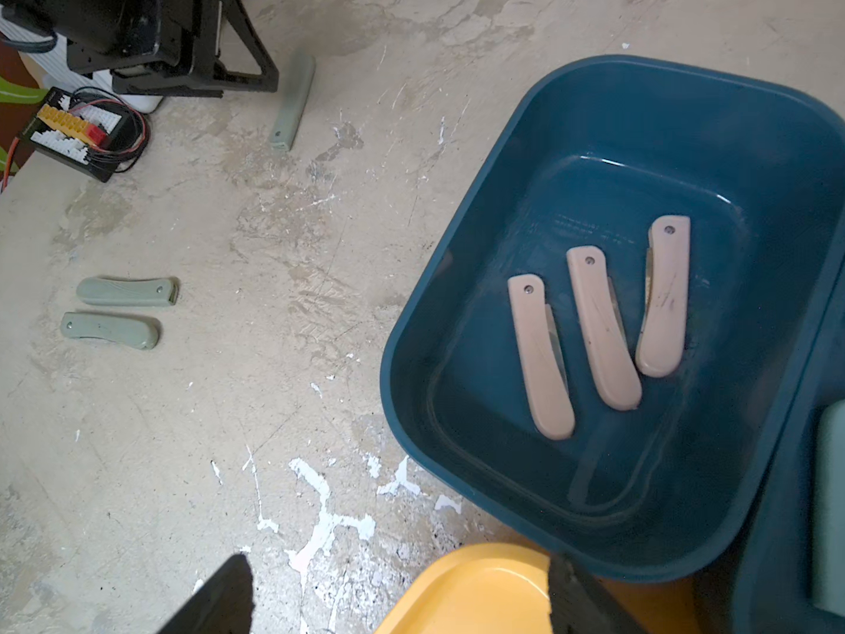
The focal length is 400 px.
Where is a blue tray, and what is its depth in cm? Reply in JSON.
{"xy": [632, 139], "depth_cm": 25.5}
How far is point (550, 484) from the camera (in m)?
0.23
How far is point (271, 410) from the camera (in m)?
0.29
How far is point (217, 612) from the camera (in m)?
0.08
